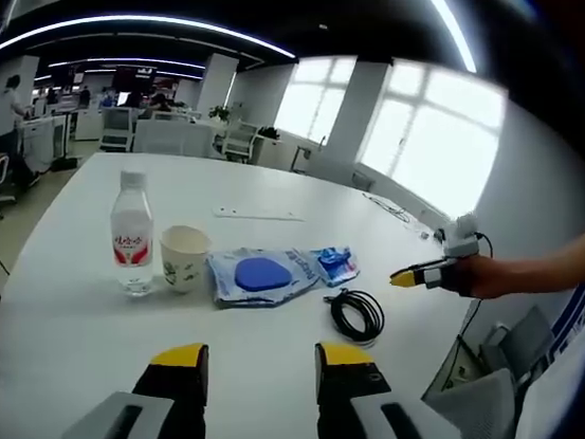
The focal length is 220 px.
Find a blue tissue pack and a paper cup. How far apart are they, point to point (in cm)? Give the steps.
Blue tissue pack: at (252, 276), depth ≈ 37.3 cm
Paper cup: at (184, 243), depth ≈ 29.5 cm
Gap in the image plane ≈ 10.5 cm
Depth gap = 37.3 − 29.5 = 7.8 cm
Total distance = √(gap in the image plane² + depth gap²) = √(10.5² + 7.8²) = 13.1 cm
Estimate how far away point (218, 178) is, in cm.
80.4
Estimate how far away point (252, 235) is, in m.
0.52
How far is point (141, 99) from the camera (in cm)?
208.9
